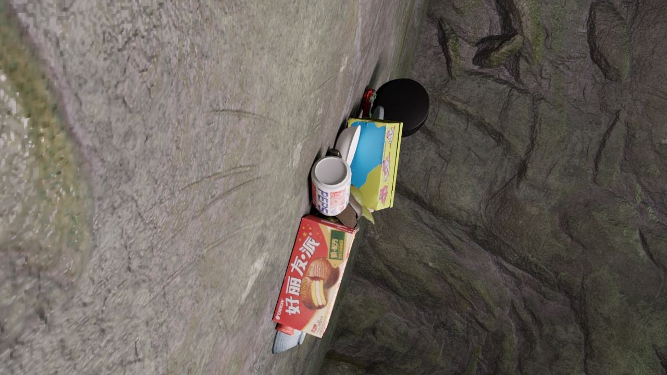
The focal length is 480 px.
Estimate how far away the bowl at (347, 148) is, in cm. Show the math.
Edge pixels: (358, 125), (348, 164)
Real span ≈ 9.3 cm
Apparent span = √((358 − 348)² + (164 − 125)²) = 40 px
Depth = focal length × real span ÷ apparent span = 480 × 9.3 ÷ 40 = 111.6 cm
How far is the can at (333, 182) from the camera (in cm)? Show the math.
Edge pixels: (330, 156), (330, 216)
Real span ≈ 12.3 cm
Apparent span = 216 − 156 = 60 px
Depth = focal length × real span ÷ apparent span = 480 × 12.3 ÷ 60 = 98.4 cm
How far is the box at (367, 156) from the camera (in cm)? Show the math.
Edge pixels: (376, 119), (368, 209)
Real span ≈ 22.6 cm
Apparent span = √((376 − 368)² + (209 − 119)²) = 90 px
Depth = focal length × real span ÷ apparent span = 480 × 22.6 ÷ 90 = 120.5 cm
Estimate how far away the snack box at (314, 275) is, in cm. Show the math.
Edge pixels: (326, 220), (291, 335)
Real span ≈ 25.6 cm
Apparent span = √((326 − 291)² + (335 − 220)²) = 120 px
Depth = focal length × real span ÷ apparent span = 480 × 25.6 ÷ 120 = 102.4 cm
